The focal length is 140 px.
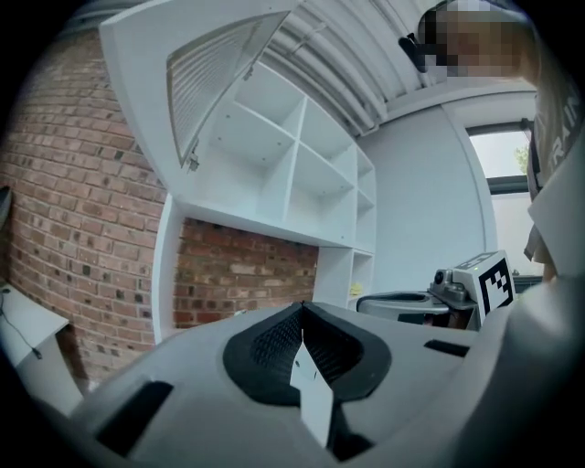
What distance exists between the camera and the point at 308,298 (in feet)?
2.835

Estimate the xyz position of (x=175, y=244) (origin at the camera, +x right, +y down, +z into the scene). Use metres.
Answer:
(-0.384, 0.035, 0.349)

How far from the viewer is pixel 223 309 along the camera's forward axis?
0.543 m

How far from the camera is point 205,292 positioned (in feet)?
1.647

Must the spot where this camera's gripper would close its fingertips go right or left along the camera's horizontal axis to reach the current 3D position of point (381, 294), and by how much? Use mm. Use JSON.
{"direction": "right", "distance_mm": 109}

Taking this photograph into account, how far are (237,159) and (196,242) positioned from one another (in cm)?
39.1

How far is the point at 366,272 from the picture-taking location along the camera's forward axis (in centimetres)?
81.8

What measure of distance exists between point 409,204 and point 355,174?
0.620 m

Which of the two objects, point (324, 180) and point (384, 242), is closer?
point (324, 180)

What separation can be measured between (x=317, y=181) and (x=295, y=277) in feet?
1.842

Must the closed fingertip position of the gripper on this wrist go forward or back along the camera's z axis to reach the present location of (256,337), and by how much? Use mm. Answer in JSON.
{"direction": "back", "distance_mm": 54}

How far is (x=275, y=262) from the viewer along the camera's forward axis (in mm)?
724

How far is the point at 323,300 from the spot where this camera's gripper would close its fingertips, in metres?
0.695

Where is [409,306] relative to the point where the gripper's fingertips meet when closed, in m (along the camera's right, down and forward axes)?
(0.114, 0.026, 0.005)

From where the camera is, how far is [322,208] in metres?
0.832

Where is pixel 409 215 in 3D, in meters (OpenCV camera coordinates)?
(0.881, -0.144, 0.917)

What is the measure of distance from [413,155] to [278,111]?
1.187 m

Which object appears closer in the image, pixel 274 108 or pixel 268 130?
pixel 268 130

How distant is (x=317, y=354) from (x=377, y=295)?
0.127m

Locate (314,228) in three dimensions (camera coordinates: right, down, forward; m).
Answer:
(0.103, -0.026, 0.815)

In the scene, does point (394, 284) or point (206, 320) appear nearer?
point (206, 320)

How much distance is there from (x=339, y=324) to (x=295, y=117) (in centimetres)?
70.6

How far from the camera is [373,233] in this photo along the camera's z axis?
84.5cm

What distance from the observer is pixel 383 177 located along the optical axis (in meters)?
1.130

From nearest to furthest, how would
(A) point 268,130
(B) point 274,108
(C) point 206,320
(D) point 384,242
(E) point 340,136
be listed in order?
(A) point 268,130, (C) point 206,320, (B) point 274,108, (E) point 340,136, (D) point 384,242

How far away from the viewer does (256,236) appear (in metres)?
0.663

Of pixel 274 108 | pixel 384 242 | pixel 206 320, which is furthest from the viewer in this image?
pixel 384 242
